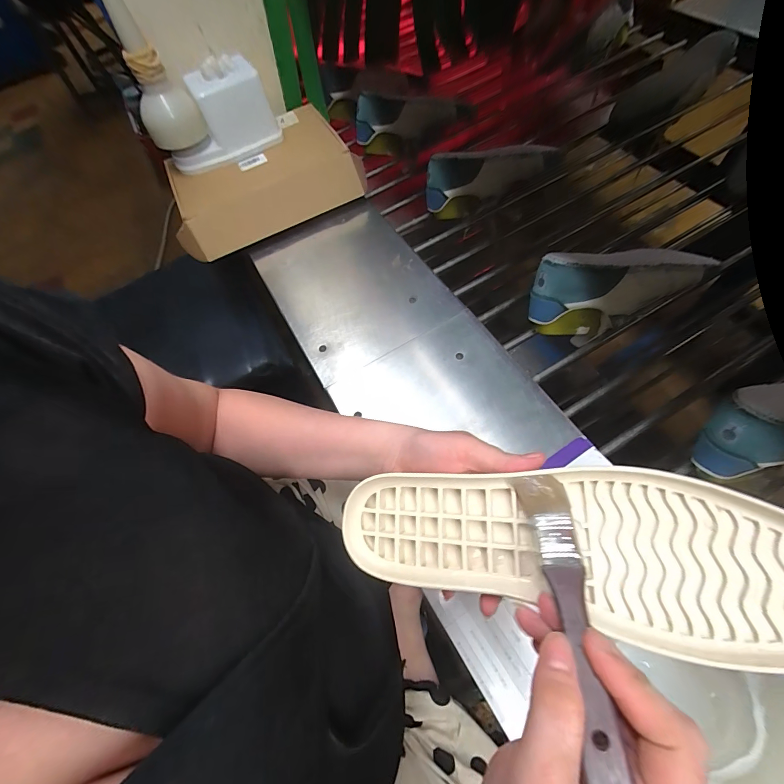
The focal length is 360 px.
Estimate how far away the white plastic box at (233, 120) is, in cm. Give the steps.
Opposite edges: (224, 54), (223, 162)
Real span: about 17.6 cm
Span in pixels = sqrt((224 - 223)^2 + (162 - 54)^2) = 108 px
Distance = focal length * real span / span in pixels = 360 * 17.6 / 108 = 58.7 cm
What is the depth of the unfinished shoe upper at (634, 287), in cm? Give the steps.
Opposite edges: (533, 282), (715, 273)
Real span: about 25.6 cm
Span in pixels = sqrt((715 - 533)^2 + (282 - 273)^2) = 182 px
Distance = focal length * real span / span in pixels = 360 * 25.6 / 182 = 50.6 cm
